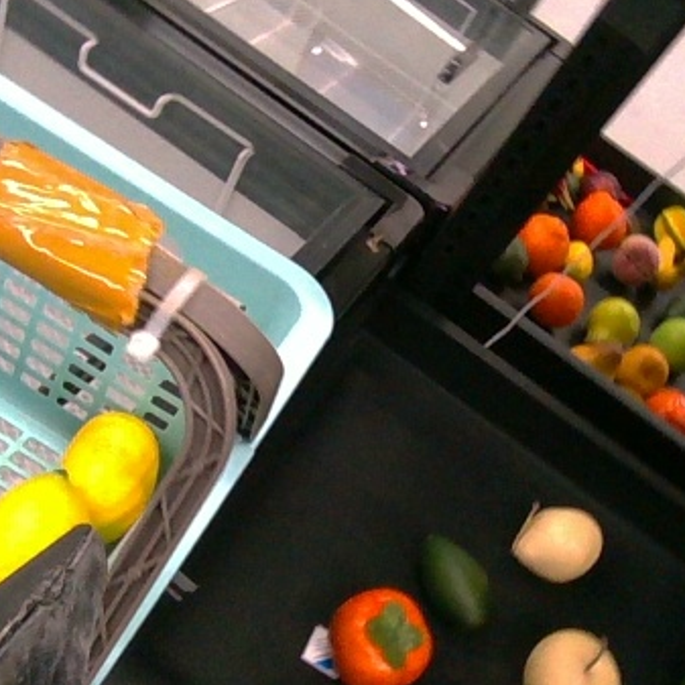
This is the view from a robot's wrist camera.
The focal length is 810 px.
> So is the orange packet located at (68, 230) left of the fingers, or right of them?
left
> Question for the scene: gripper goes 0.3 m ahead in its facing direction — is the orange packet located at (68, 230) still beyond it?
no
